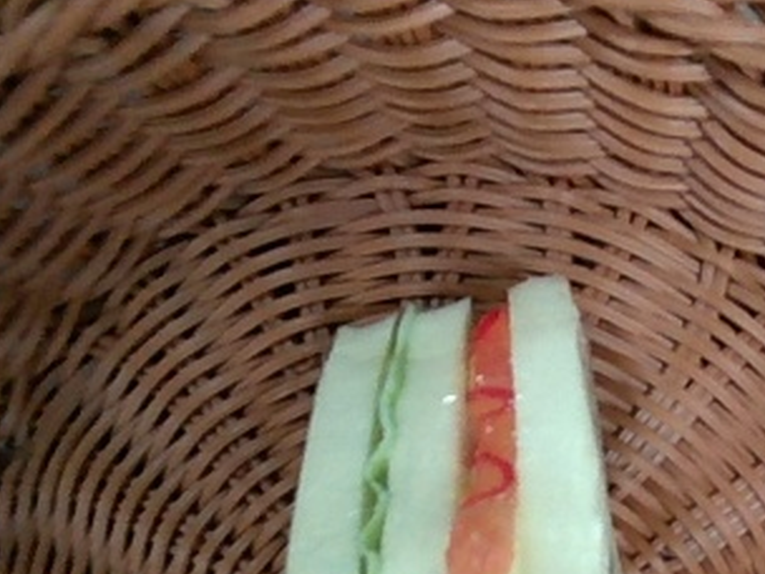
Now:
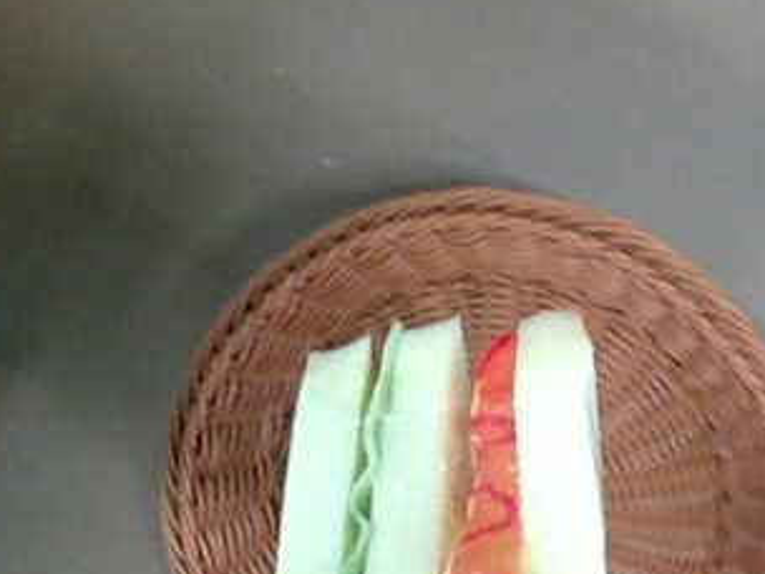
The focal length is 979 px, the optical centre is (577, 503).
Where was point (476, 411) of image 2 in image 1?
moved
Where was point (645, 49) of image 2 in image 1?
out of view
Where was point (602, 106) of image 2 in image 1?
out of view
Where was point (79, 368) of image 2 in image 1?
out of view
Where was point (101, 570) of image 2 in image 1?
out of view
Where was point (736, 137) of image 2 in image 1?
out of view
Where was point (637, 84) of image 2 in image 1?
out of view
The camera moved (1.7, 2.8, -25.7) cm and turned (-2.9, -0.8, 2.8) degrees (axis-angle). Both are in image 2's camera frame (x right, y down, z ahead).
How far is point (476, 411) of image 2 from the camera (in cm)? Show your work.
Same point in image 1: it moved, so can't triangulate
Depth ≈ 14.7 cm
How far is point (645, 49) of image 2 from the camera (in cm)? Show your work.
Same point in image 1: out of view, so can't triangulate
Depth ≈ 42.9 cm
